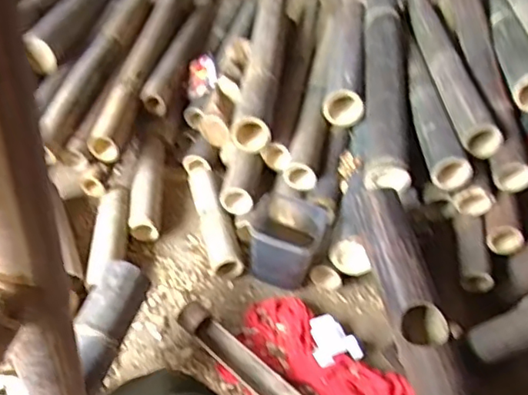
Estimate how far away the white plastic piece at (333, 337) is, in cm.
91.7
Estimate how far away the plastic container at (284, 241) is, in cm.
97.6
